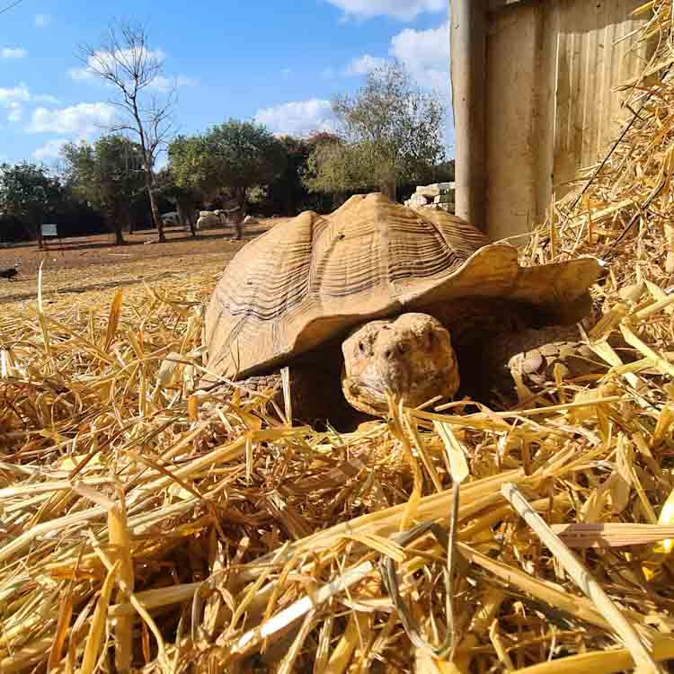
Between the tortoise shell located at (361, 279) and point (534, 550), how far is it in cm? Just about 35.7 centimeters.
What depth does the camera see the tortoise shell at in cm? That's 77.9 centimeters.
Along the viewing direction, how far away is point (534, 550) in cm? It's about 51.4 centimeters away.
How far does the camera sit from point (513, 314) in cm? Depth: 83.9 centimeters.
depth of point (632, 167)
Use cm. Its depth is about 106.0 centimeters.
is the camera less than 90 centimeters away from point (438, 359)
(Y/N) Y
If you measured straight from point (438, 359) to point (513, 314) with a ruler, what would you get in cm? Around 18.0 centimeters, point to point.
